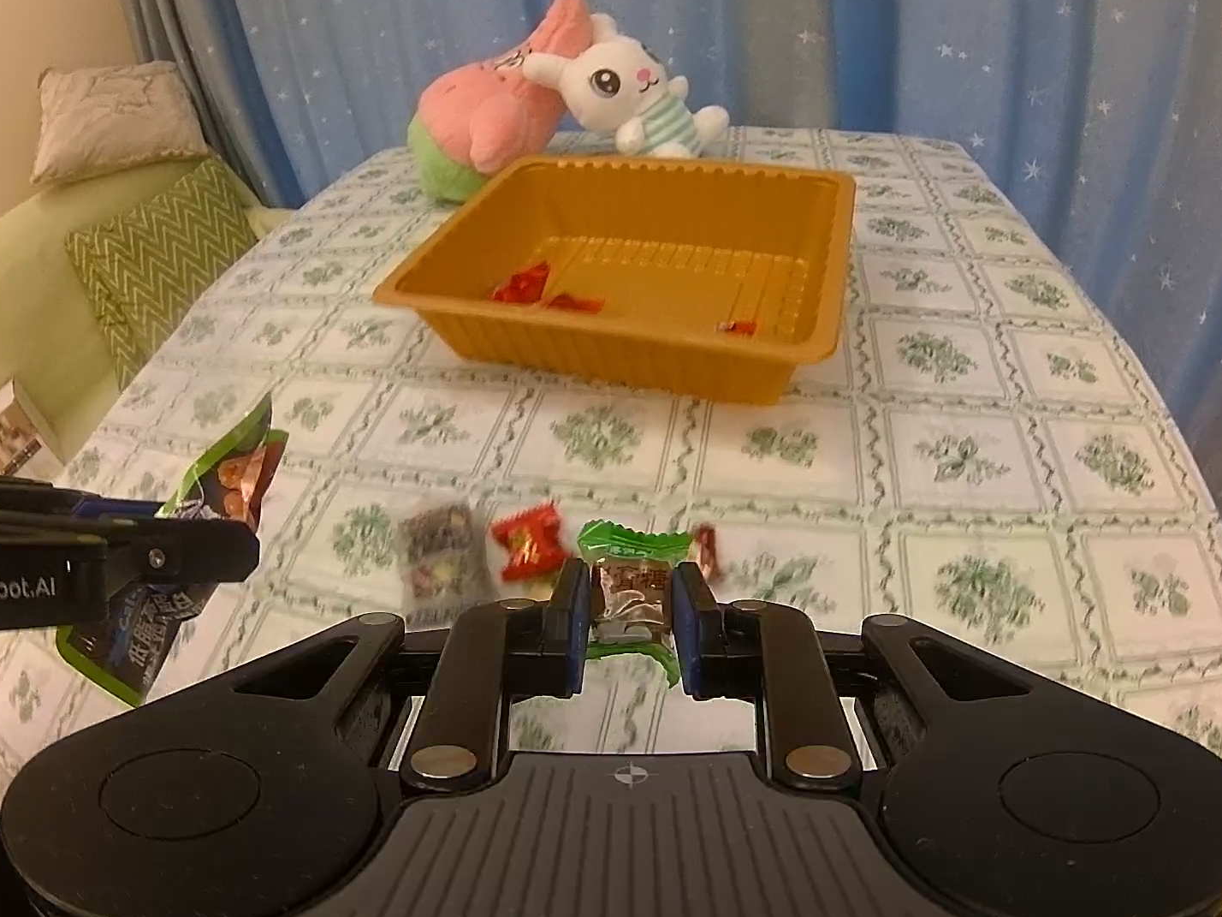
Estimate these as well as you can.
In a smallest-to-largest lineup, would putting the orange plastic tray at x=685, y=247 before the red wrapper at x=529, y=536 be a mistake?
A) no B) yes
B
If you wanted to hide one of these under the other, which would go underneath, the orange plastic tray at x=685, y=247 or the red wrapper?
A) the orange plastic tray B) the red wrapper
B
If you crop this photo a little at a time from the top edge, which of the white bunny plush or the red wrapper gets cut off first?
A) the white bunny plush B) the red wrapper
A
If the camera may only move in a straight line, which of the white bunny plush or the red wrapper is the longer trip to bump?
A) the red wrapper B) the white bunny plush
B
